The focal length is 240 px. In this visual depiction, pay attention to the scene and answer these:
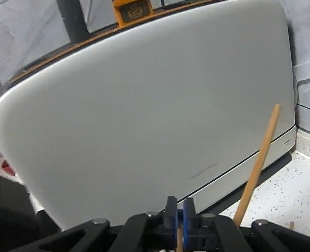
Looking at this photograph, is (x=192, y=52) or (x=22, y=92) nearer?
(x=22, y=92)

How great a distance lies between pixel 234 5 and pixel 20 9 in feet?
0.907

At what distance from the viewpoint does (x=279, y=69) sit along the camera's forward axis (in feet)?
0.978

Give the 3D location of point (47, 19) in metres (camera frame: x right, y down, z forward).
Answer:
(-0.152, -0.150, 0.293)

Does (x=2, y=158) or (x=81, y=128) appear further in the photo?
(x=2, y=158)

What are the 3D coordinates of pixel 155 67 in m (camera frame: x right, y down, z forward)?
(-0.001, -0.056, 0.228)

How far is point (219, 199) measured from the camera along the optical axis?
0.340 metres

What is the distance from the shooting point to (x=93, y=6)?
0.993ft

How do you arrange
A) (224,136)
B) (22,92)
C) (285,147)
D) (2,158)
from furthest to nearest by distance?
(2,158) → (285,147) → (224,136) → (22,92)

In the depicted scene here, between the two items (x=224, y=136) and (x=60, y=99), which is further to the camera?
(x=224, y=136)

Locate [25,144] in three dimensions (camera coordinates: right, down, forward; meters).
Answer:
(-0.119, 0.014, 0.199)

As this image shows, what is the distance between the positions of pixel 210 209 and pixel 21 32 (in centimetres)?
37.8

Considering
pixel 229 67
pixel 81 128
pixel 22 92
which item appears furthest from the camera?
pixel 229 67

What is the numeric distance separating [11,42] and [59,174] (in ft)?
0.673

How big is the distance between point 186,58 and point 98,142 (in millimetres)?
120

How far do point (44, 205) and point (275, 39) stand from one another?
0.340 meters

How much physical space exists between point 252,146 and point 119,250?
0.300 m

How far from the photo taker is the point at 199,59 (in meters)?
0.245

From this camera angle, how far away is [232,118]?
0.964 feet

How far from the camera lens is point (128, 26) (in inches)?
8.95

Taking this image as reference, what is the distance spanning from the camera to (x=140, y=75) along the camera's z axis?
0.226 metres

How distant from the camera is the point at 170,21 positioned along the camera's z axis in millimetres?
220

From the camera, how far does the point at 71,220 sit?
25.1 centimetres
